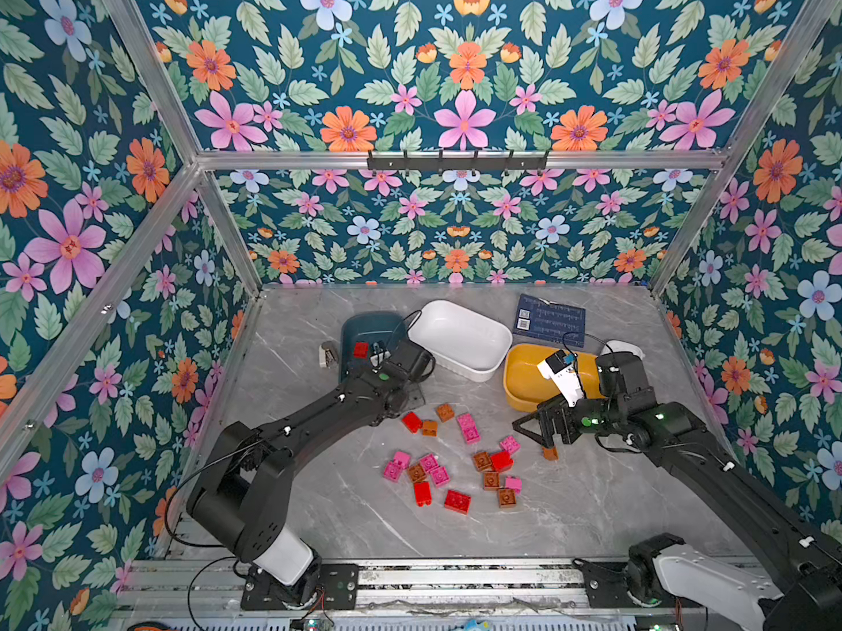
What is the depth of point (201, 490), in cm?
46.4
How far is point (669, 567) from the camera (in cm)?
61.6
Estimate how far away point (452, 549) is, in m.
0.797
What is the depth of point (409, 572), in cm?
77.6
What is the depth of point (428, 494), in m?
0.844
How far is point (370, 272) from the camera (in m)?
1.224
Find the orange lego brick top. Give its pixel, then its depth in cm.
(446, 413), 95.6 cm
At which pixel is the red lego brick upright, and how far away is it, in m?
(423, 496), 0.847 m
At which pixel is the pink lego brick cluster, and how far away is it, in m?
(439, 474), 0.866 m
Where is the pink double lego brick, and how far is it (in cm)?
(471, 433), 93.1 cm
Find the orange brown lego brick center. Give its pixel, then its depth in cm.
(483, 461), 89.1 cm
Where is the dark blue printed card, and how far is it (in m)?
(537, 318), 1.135 m
